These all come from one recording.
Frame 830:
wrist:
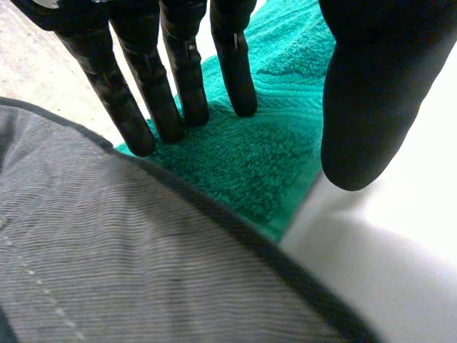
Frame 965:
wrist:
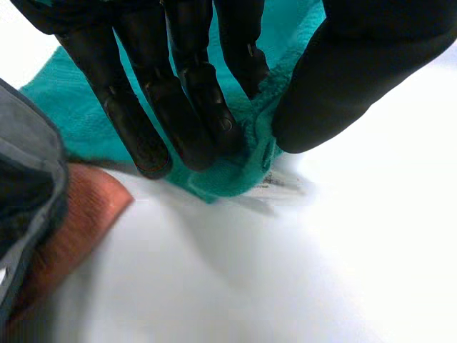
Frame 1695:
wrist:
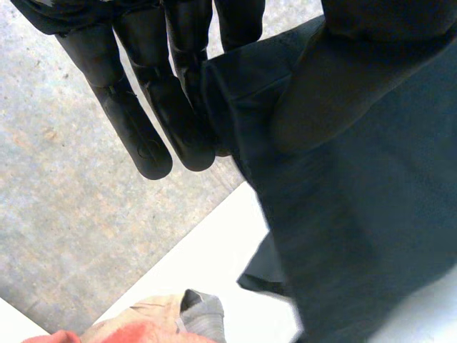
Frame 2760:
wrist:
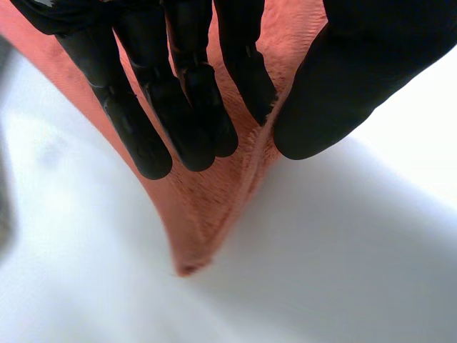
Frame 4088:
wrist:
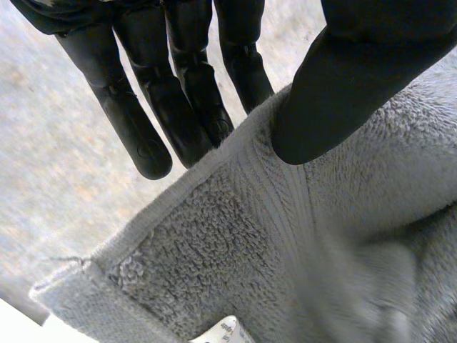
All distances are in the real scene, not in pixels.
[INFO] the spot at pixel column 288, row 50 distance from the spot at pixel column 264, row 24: 97 mm.
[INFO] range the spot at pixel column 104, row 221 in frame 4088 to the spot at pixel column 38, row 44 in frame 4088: 386 mm.
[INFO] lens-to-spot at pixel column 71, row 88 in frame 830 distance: 524 mm.
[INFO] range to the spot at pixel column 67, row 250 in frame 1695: 670 mm.
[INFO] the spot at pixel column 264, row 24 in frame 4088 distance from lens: 748 mm.
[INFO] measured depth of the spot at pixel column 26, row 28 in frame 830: 475 mm.
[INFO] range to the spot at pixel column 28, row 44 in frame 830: 479 mm.
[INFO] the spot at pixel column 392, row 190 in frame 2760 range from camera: 197 mm.
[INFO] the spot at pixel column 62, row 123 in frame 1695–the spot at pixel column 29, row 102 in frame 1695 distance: 78 mm.
